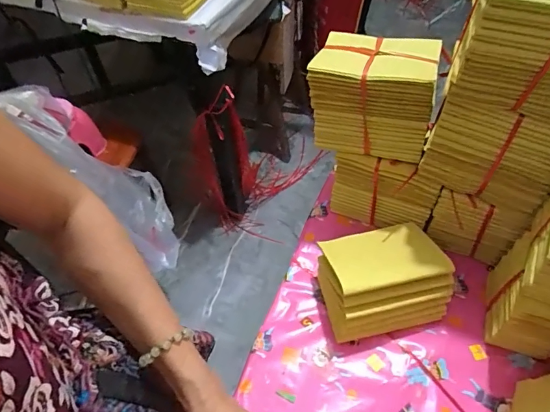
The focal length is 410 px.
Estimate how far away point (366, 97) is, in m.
0.537
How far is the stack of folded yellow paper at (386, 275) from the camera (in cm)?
60.8
